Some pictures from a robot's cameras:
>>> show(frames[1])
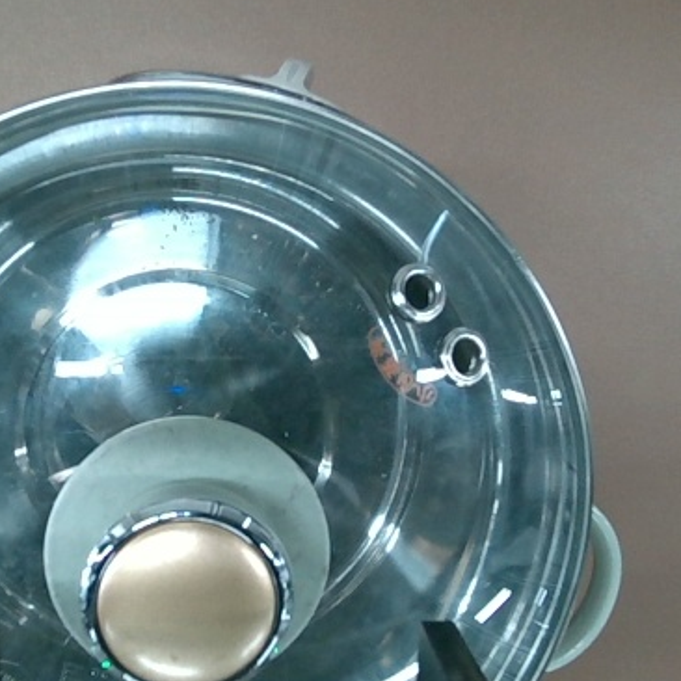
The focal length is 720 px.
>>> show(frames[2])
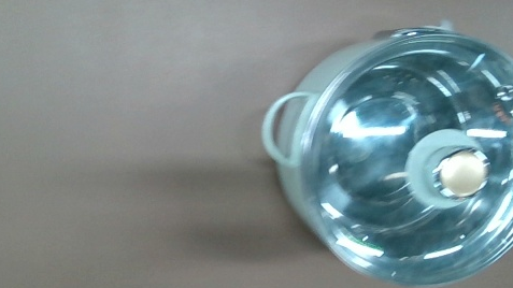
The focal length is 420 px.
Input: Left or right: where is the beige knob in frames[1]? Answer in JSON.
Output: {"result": "left"}
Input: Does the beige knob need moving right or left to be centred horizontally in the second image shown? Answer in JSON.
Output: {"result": "left"}
